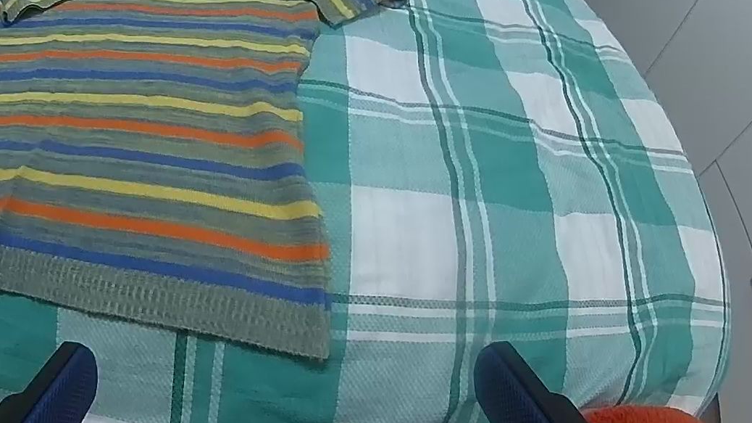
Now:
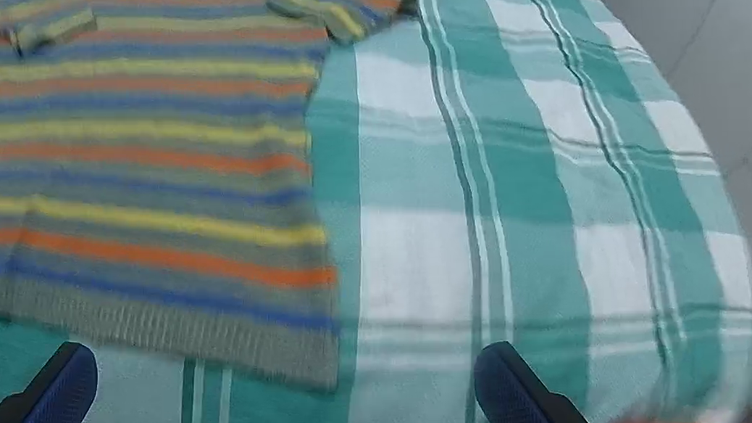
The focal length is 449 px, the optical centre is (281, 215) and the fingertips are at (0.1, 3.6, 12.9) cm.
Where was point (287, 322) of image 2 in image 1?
[280, 297]
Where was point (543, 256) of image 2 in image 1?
[525, 241]
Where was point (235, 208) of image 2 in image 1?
[228, 182]
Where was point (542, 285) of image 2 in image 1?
[524, 269]
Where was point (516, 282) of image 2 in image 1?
[499, 265]
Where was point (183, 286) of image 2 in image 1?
[176, 259]
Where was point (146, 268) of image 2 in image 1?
[139, 241]
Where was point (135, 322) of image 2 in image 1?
[128, 295]
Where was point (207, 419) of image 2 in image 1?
[198, 393]
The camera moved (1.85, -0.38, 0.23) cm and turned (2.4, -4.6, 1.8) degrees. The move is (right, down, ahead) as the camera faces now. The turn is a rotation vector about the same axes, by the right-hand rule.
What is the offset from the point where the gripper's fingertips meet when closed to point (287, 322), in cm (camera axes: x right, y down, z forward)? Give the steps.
Match in image 1: (280, 297)
Lens distortion: small
Without the rotation = (280, 297) rotated by (-2.4, 4.6, -1.8) degrees = (319, 316)
Parallax in x = 319 - 287 = 32 px
Pixels from centre = 319 - 281 = 38 px
Depth = (focal length · move right - pixels from centre · move ahead) / parallax = (449 · 1.85 - 38 · 0.23) / 32 = (830.65 - 8.74) / 32 = 821.91 / 32 = 25.7 cm
Right of the camera = (x - centre x) · depth / focal length = (287 - 281) · 25.7 / 449 = 0.3 cm
Down from the camera = (y - centre y) · depth / focal length = (322 - 215) · 25.7 / 449 = 6.1 cm
Offset = (right, down, depth) - fingertips = (0.3, 6.1, 25.7) - (0.1, 3.6, 12.9) = (0.2, 2.5, 12.8) cm
Between the fingers? no
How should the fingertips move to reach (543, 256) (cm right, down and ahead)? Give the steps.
Match in image 1: (525, 241)
Lens distortion: too large to triangulate
Depth ≈ 27.8 cm
Right of the camera ≈ 18.5 cm
Down from the camera ≈ 2.9 cm
Offset = (right, down, depth) - fingertips = (18.5, 2.9, 27.8) - (0.1, 3.6, 12.9) = (18.4, -0.7, 14.9) cm
Between the fingers? no
